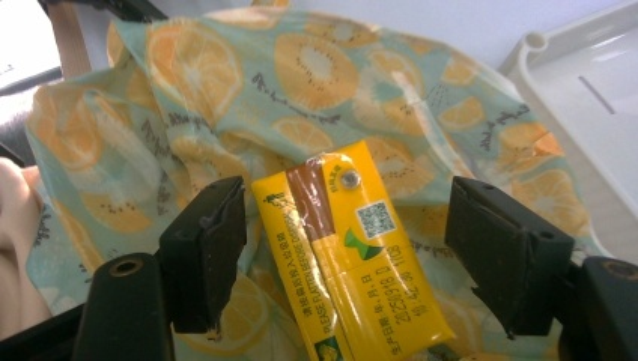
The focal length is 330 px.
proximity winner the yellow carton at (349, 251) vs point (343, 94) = The yellow carton at (349, 251).
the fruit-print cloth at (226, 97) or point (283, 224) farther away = The fruit-print cloth at (226, 97).
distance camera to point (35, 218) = 27cm.
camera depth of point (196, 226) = 7cm.
